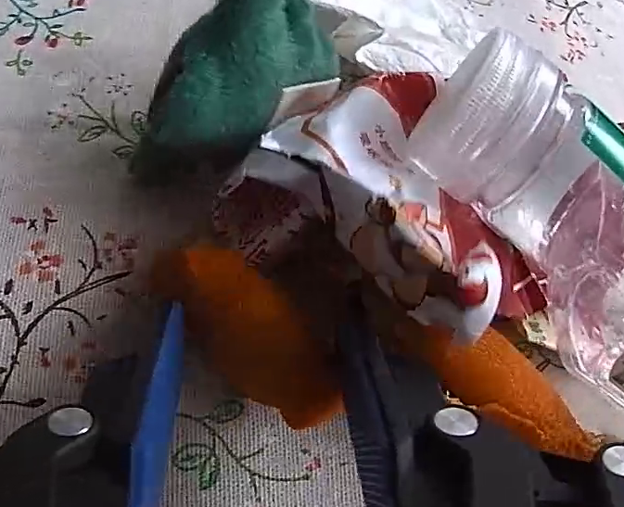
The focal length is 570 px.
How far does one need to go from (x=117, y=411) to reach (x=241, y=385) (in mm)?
44

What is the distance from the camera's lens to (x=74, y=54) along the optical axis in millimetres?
161

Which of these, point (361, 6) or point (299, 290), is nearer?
point (299, 290)

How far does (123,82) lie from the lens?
16.1cm

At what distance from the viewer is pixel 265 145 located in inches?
4.55

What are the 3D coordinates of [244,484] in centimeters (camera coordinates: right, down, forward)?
(-1.4, 5.3, 12.2)

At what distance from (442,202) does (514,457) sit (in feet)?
0.188

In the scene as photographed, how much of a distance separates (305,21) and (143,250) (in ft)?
0.227

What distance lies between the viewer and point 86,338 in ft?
0.413

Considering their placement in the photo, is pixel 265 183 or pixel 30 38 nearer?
pixel 265 183

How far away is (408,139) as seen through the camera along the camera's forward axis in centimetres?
12.1

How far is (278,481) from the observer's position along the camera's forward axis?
124 millimetres

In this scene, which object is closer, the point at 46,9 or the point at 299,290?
the point at 299,290

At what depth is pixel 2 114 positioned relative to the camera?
0.471 feet

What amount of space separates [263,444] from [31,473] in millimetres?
68

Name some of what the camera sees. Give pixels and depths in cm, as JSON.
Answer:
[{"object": "crumpled red-and-white wrapper", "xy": [379, 161], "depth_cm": 11.6}, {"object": "flowered tablecloth", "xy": [36, 87], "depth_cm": 15.1}]

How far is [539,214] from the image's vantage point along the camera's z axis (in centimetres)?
11.9

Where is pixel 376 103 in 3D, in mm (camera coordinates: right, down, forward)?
(15, -33, 126)
